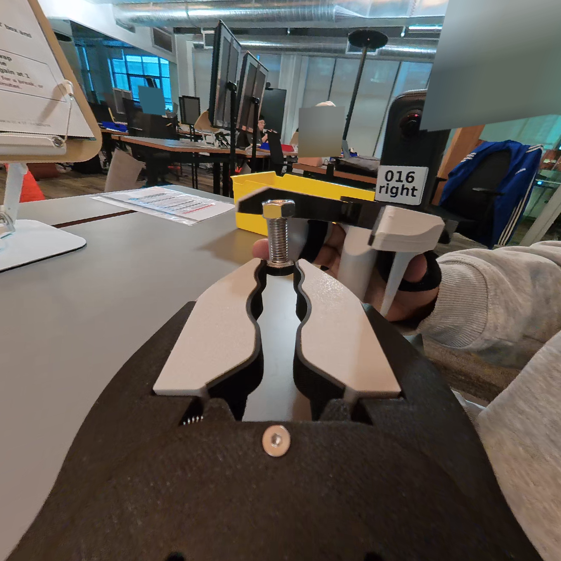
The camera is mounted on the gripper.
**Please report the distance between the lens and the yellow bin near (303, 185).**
0.60 metres.

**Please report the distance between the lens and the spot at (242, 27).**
4.59 metres.

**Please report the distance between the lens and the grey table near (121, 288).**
0.28 metres.

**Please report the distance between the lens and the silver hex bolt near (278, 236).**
0.13 metres.

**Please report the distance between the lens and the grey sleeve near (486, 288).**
0.22 metres.

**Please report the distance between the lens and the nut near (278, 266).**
0.13 metres.

